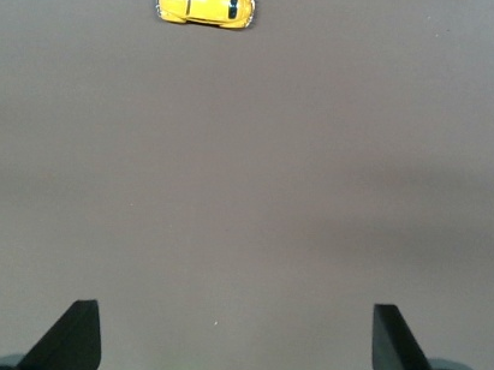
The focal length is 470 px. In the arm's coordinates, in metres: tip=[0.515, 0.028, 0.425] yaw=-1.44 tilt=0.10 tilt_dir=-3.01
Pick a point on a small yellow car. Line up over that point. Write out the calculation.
Small yellow car: pixel (184, 1)
Where the gripper would land: (258, 119)
Error right in the picture: about -0.079 m
Error up in the picture: about 0.140 m
Picture right, in the arm's axes = (cos(yaw), sin(yaw)) = (cos(-1.44), sin(-1.44)) = (0.130, -0.991)
Picture up, in the arm's axes = (-sin(yaw), cos(yaw)) = (0.991, 0.130)
Move = error right * picture right + error up * picture up = -0.079 * (0.130, -0.991) + 0.140 * (0.991, 0.130) = (0.128, 0.096) m
Goal = tip + move = (0.515, 0.028) + (0.128, 0.096) = (0.643, 0.124) m
Distance to move = sqrt(0.128^2 + 0.096^2) = 0.160 m
Lined up before moving (within 0.02 m)? 0.160 >= 0.02, so no
